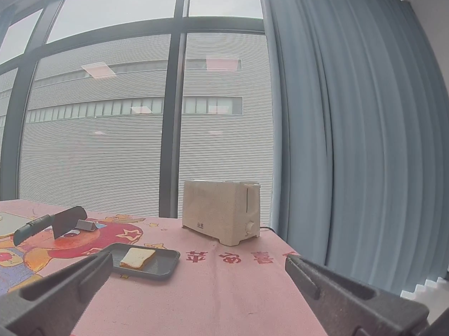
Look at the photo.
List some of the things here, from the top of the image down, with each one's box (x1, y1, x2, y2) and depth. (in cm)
beige toaster: [182, 180, 260, 246]; 45.2 cm
black knife: [13, 206, 87, 246]; 40.4 cm
dark gray tray: [105, 243, 180, 281]; 31.8 cm
bread slice: [120, 247, 156, 270]; 31.9 cm

